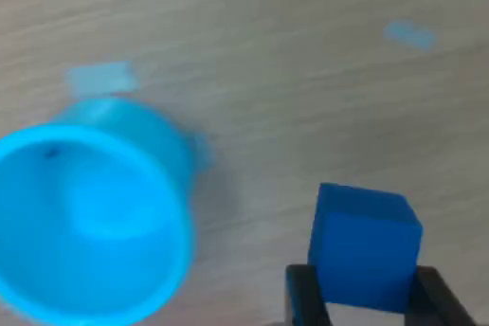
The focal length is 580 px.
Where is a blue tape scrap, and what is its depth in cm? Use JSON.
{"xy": [403, 31], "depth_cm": 28.8}
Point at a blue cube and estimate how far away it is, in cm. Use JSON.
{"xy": [367, 231], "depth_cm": 15.2}
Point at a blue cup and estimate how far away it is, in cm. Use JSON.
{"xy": [74, 228], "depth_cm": 32.1}
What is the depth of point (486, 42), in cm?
28.8
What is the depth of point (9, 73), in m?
0.304
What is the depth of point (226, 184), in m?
0.319
